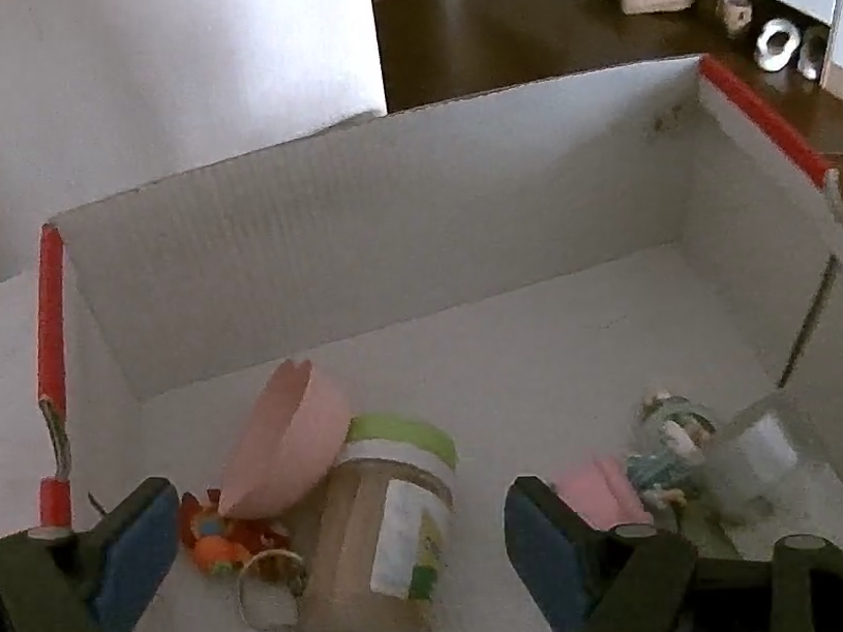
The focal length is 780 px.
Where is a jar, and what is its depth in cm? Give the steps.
Location: (389, 498)
Edge pixels: (318, 527), (442, 548)
Apparent size = sqrt((442 - 318)^2 + (548 - 527)^2) = 126 px
Actual size: about 4.0 cm
Depth = focal length * actual size / apparent size = 780 * 4.0 / 126 = 24.8 cm
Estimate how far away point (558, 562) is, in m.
0.11
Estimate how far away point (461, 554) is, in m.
0.26
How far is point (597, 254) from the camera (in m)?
0.34
